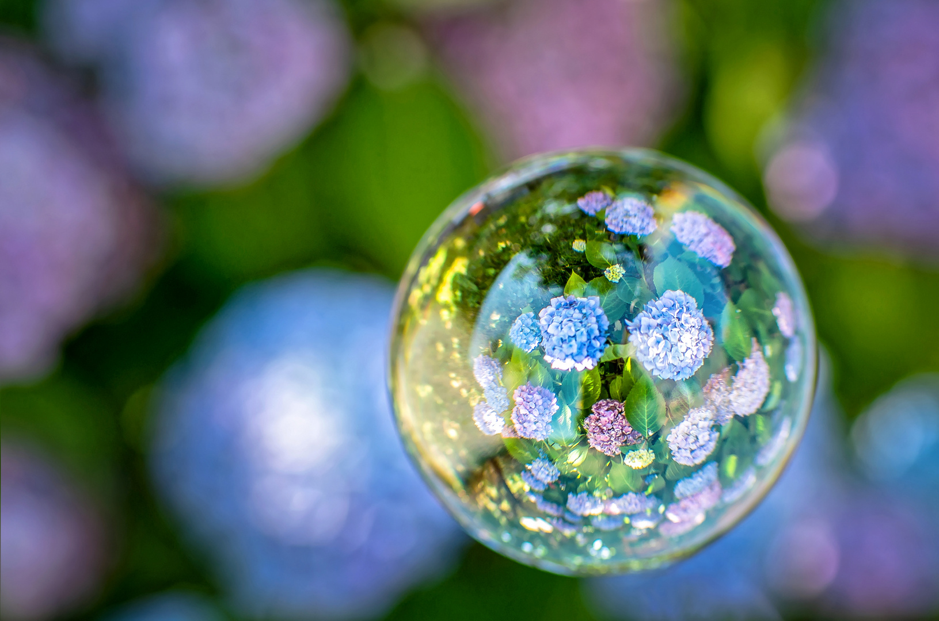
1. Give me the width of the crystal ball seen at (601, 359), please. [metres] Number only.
0.080
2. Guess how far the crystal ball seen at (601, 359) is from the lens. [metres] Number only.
0.177
